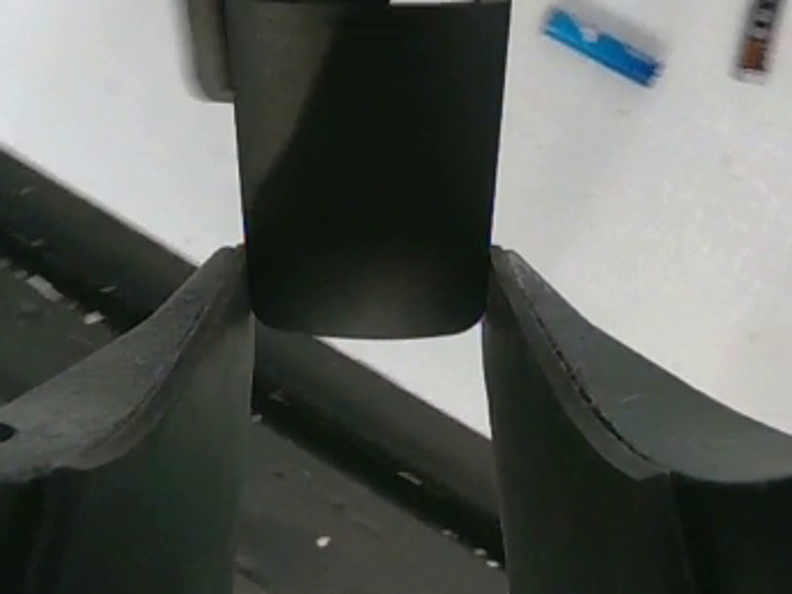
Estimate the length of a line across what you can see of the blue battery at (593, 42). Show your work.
Physical span ≈ 4.3 cm
Edges: (548, 18), (655, 76)
Apparent span = √((655 − 548)² + (76 − 18)²) = 122 px
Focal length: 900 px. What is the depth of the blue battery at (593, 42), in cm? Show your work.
Depth = focal length × physical span / apparent span = 900 × 4.3 / 122 = 31.7 cm
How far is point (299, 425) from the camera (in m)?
0.363
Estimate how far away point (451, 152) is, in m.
0.132
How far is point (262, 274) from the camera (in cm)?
14.1
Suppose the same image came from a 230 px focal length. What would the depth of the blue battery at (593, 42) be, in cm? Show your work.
Depth = focal length × physical span / apparent span = 230 × 4.3 / 122 = 8.1 cm
